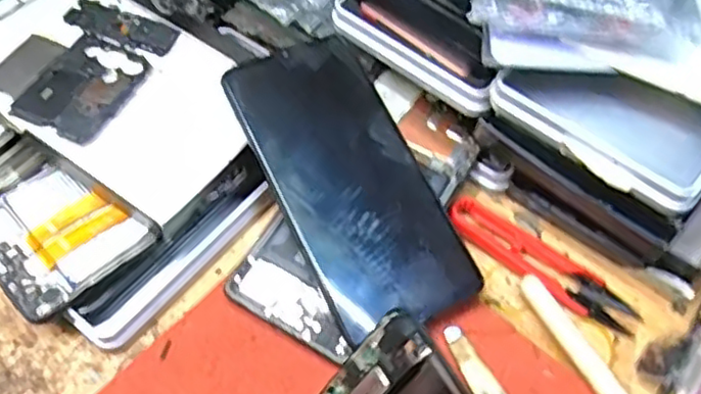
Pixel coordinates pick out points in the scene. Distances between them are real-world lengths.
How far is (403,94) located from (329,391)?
0.605 feet

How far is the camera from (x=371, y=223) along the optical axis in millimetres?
322

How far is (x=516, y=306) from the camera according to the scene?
1.073 feet

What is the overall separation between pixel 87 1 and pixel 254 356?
230mm

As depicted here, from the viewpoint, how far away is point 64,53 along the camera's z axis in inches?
14.64

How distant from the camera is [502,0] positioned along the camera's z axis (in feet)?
0.929

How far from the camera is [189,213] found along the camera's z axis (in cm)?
32.6

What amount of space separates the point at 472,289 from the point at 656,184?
9.3 cm

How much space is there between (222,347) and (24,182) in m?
0.135

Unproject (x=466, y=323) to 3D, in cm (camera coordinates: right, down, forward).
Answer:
(5.4, 5.9, 31.7)

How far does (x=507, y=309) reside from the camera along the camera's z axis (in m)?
0.326

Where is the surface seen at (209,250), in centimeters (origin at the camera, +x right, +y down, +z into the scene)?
(-7.0, 2.7, 33.7)

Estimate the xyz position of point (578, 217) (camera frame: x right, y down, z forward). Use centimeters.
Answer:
(11.7, 1.1, 34.6)

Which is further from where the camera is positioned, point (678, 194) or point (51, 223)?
point (51, 223)

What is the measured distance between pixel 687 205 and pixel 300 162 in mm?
171

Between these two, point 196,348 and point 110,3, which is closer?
point 196,348

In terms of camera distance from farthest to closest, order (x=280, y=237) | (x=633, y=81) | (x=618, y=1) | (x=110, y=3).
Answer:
(x=110, y=3) > (x=280, y=237) > (x=633, y=81) > (x=618, y=1)

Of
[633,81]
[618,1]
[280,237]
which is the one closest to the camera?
[618,1]

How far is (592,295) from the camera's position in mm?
328

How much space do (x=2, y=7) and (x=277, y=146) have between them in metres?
0.191

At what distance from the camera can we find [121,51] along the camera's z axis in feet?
1.238

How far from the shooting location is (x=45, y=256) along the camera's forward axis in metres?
0.316
